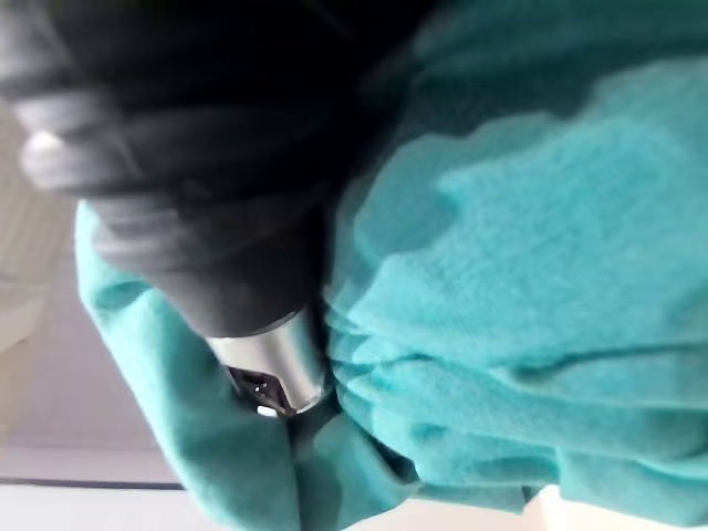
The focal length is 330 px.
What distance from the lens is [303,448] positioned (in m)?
0.087

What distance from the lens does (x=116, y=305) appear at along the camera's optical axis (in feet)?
0.245

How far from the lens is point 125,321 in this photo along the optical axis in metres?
0.075

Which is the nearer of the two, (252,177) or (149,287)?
(252,177)

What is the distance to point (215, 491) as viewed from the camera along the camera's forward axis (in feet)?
0.258

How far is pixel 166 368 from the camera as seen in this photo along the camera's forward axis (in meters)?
0.073

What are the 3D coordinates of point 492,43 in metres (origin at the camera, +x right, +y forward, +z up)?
(0.019, 0.043, 0.030)

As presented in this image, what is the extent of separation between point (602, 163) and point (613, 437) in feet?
0.133

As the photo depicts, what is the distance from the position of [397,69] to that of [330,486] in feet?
0.317

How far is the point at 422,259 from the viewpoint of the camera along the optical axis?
0.051 m

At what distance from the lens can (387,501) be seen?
9.1 cm

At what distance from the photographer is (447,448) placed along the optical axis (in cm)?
7.4

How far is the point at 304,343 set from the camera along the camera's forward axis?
0.230 feet

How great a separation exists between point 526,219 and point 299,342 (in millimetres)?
47

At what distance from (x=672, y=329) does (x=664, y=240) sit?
0.038 feet

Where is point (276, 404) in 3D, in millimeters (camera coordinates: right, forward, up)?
(-16, 77, -29)

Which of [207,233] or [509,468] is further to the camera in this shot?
[509,468]

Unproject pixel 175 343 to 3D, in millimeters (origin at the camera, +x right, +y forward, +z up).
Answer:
(-37, 72, -14)

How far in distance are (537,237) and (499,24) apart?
27 mm

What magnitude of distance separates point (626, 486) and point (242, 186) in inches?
3.42
